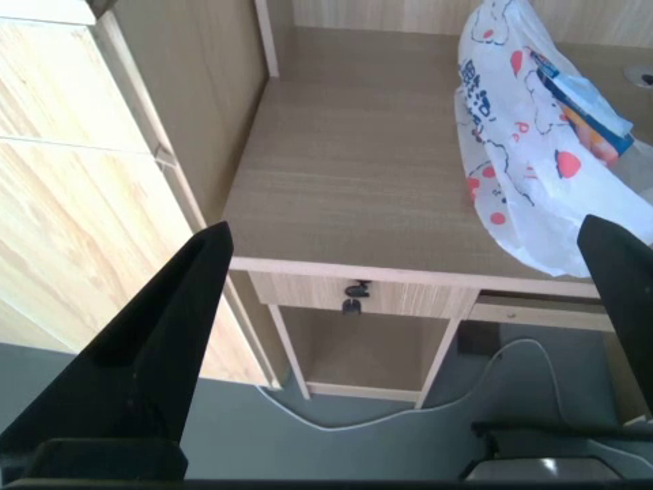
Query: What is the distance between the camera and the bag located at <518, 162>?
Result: Relative to the camera, the bag located at <518, 162> sits at a depth of 18.8 inches.
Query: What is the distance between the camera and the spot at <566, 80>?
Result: Relative to the camera, the spot at <566, 80> sits at a depth of 17.0 inches.
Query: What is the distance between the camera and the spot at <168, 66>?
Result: Relative to the camera, the spot at <168, 66> sits at a depth of 17.3 inches.
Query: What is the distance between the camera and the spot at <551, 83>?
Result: Relative to the camera, the spot at <551, 83> sits at a depth of 17.7 inches.
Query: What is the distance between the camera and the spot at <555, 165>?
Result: Relative to the camera, the spot at <555, 165> sits at a depth of 17.1 inches.
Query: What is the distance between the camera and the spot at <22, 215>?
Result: Relative to the camera, the spot at <22, 215> sits at a depth of 23.4 inches.
